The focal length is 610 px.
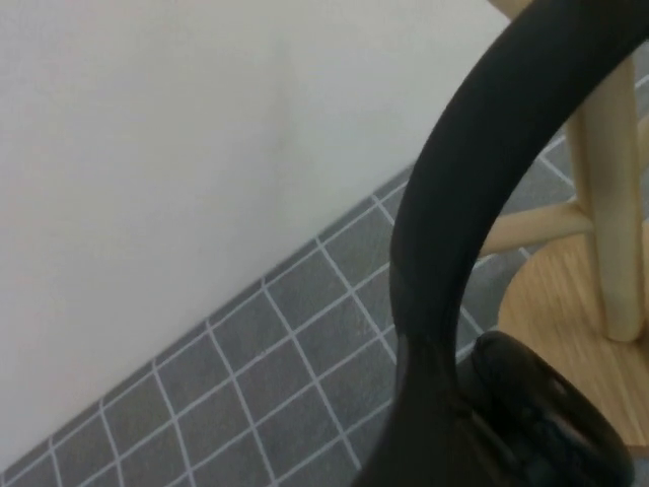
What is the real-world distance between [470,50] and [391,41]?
2.33 inches

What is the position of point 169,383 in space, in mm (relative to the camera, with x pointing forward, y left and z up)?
(428, 103, -91)

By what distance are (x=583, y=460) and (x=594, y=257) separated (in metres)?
0.08

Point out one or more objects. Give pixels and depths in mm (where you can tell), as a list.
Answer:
- headband (472, 183)
- earcup (537, 407): 199 mm

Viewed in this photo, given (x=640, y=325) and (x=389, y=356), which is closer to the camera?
(x=640, y=325)

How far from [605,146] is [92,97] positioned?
0.809 ft

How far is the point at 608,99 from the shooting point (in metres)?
0.16

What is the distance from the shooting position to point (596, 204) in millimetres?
201

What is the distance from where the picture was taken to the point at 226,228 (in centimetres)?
40.3

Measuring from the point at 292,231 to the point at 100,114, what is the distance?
15.3 cm

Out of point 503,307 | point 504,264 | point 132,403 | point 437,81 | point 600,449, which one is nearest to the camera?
point 600,449

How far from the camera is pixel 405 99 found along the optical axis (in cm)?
39.6

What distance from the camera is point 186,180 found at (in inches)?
14.48

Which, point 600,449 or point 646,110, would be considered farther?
point 646,110

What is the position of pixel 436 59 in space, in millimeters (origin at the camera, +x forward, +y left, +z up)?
(386, -74, 120)

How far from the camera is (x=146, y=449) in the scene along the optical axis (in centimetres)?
40.8

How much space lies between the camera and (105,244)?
37.4 centimetres

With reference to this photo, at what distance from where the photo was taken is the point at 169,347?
17.51 inches
